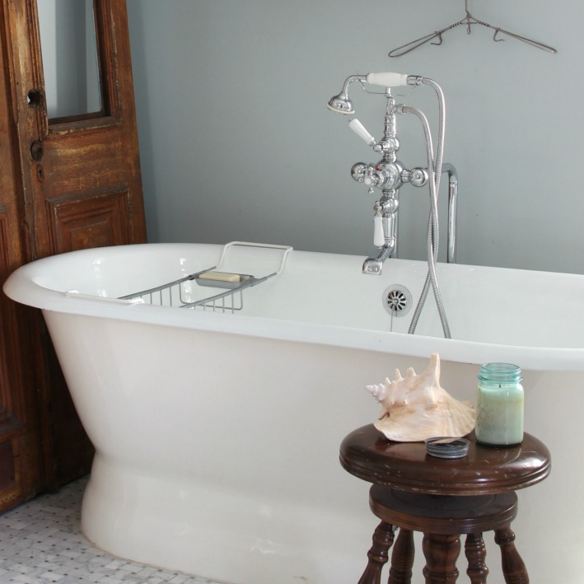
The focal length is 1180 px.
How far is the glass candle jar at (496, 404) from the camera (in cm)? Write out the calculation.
Edges: (499, 362), (499, 446)
Actual span: about 14.3 cm
Apparent span = 446 - 362 = 84 px
Depth = focal length * actual span / apparent span = 1180 * 14.3 / 84 = 200.9 cm
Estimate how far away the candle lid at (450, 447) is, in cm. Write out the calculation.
Edges: (425, 449), (469, 449)
Actual span: about 7.3 cm
Apparent span = 469 - 425 = 44 px
Depth = focal length * actual span / apparent span = 1180 * 7.3 / 44 = 195.8 cm
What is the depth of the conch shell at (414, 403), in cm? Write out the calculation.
Edges: (384, 436), (466, 402)
Actual span: about 15.5 cm
Apparent span = sqrt((466 - 384)^2 + (436 - 402)^2) = 89 px
Depth = focal length * actual span / apparent span = 1180 * 15.5 / 89 = 205.5 cm
